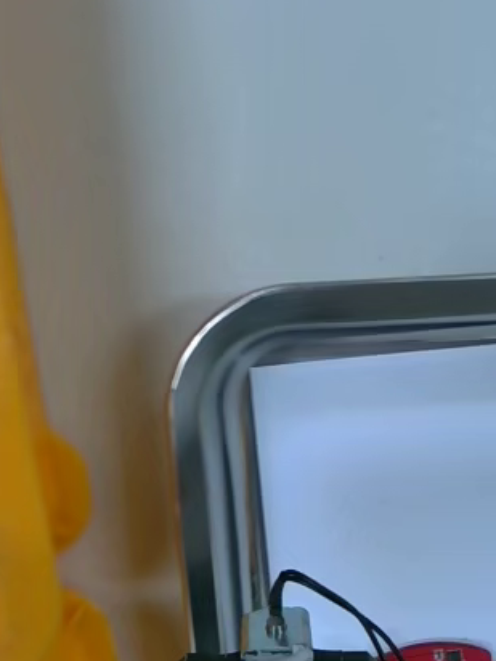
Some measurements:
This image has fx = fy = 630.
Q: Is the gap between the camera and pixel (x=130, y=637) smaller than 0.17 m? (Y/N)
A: N.
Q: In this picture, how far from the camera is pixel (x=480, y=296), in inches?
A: 7.3 in.
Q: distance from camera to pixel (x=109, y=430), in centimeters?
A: 22.1 cm.
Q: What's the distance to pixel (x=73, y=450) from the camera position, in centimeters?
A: 22.2 cm.
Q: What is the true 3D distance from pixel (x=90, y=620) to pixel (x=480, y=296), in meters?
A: 0.175 m.
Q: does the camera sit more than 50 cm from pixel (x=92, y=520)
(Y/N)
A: N.
